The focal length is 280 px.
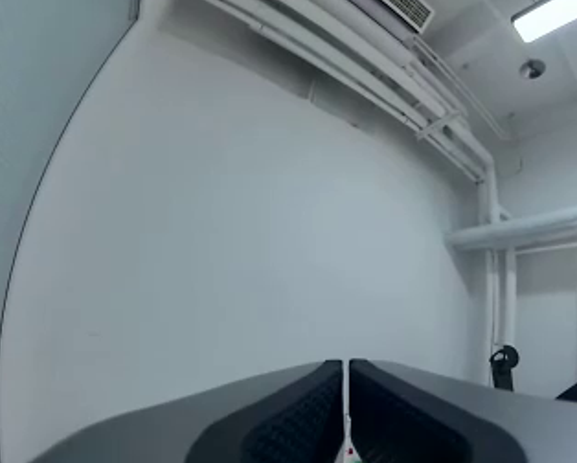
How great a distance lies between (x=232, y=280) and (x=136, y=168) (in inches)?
28.05

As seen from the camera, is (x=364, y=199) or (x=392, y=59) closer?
(x=392, y=59)

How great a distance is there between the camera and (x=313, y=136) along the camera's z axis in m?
1.800

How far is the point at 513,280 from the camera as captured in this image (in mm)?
1837

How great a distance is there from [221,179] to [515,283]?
93.86 inches

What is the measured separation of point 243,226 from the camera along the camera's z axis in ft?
4.819

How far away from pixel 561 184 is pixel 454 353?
176.4 centimetres

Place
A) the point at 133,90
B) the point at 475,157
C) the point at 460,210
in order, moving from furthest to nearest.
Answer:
the point at 460,210, the point at 475,157, the point at 133,90

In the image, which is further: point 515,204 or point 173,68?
point 515,204

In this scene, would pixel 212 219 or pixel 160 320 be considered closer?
pixel 160 320

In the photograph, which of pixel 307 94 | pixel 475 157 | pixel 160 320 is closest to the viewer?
pixel 160 320

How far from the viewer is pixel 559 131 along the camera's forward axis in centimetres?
170.1

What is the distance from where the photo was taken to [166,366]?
1.146 metres

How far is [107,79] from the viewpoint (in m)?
1.112

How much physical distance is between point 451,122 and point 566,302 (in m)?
1.745

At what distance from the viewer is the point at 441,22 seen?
5.319ft

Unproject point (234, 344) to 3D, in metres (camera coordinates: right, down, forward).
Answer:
(-0.274, 0.547, 1.316)

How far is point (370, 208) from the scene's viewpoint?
1.894 meters

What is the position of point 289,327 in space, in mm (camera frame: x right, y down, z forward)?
(-4, 518, 1457)

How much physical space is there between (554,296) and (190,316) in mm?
2604

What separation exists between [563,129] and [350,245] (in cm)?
229.6

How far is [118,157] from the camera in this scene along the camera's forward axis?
1254 millimetres

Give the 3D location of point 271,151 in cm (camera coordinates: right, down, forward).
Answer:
(-11.1, -47.5, 163.6)
